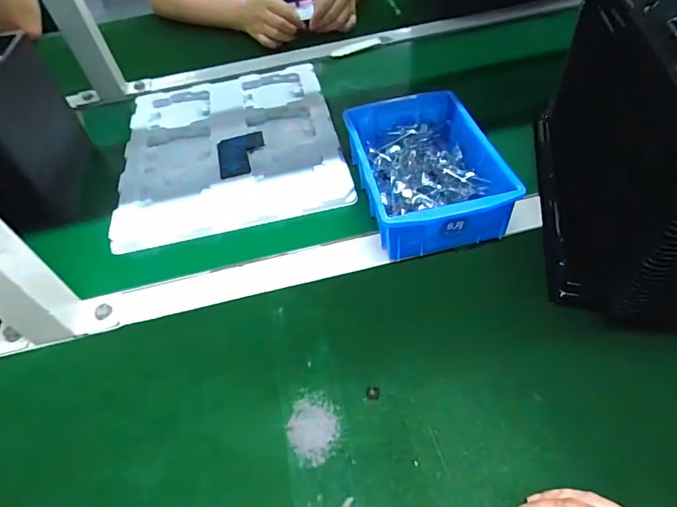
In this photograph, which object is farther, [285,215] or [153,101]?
[153,101]

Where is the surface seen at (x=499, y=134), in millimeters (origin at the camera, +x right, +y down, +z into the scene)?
(214, -157, 578)

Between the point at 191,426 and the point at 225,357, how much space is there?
62 millimetres

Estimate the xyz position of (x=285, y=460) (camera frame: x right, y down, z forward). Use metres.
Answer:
(-0.040, 0.155, 0.326)

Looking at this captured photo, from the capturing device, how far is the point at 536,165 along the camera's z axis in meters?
0.51

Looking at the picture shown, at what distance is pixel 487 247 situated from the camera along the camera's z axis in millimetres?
435

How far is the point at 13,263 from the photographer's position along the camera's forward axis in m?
0.35

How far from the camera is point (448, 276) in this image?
424 mm

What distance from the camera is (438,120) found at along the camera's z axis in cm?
52.6

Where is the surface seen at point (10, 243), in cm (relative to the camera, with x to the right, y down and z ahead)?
(-26.7, -0.8, 35.6)

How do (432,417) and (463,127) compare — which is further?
(463,127)

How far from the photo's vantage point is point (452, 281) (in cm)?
41.9

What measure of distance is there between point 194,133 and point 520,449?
542 millimetres

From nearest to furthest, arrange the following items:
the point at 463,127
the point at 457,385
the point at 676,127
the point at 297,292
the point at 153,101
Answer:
1. the point at 676,127
2. the point at 457,385
3. the point at 297,292
4. the point at 463,127
5. the point at 153,101

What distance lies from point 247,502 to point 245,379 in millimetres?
94

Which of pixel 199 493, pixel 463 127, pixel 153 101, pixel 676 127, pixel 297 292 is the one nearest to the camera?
pixel 676 127

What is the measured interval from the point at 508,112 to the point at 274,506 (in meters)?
0.54

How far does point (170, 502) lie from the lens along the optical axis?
0.31 m

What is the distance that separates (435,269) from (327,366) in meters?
0.14

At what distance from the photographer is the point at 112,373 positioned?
0.39 m

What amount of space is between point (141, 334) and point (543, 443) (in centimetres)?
35.5

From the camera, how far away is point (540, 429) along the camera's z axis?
320 millimetres

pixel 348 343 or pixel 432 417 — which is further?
pixel 348 343
